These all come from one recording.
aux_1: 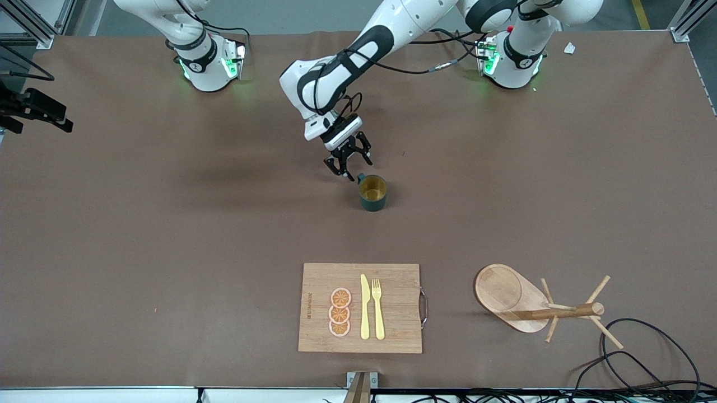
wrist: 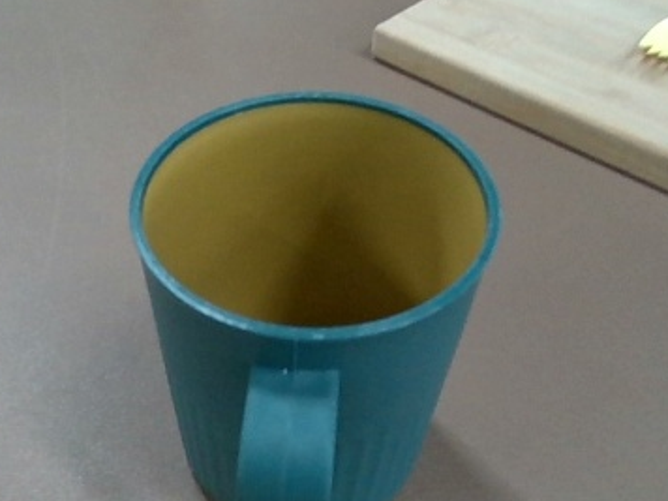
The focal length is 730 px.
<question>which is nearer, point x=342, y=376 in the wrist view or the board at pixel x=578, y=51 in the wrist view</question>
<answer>It looks like point x=342, y=376 in the wrist view is nearer.</answer>
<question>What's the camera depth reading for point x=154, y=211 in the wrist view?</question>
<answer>0.170 m, roughly.</answer>
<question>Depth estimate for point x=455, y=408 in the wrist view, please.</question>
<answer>It's roughly 0.244 m from the lens.</answer>
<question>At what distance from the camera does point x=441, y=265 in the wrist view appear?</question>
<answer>I'd say 0.199 m.</answer>
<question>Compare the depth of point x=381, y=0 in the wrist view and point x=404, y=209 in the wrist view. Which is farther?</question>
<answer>Point x=381, y=0 in the wrist view is deeper.</answer>
